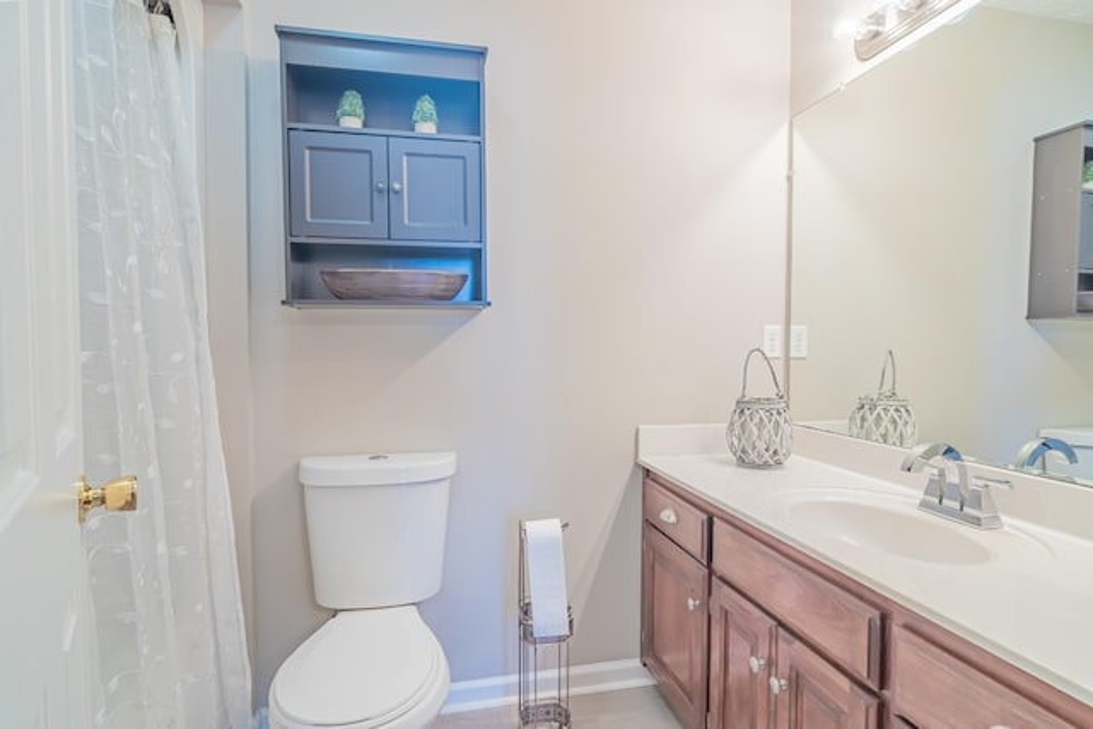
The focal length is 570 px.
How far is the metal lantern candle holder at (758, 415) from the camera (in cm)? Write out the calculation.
Edge pixels: (759, 347), (758, 468)
Physical size ≈ 37.9 cm
Size in pixels = √((759 - 758)² + (468 - 347)²) = 121 px
Depth = focal length × physical size / size in pixels = 570 × 37.9 / 121 = 178.5 cm
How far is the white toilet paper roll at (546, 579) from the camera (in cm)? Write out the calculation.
Edge pixels: (542, 519), (549, 639)
Physical size ≈ 35.7 cm
Size in pixels = √((549 - 542)² + (639 - 519)²) = 120 px
Depth = focal length × physical size / size in pixels = 570 × 35.7 / 120 = 169.6 cm
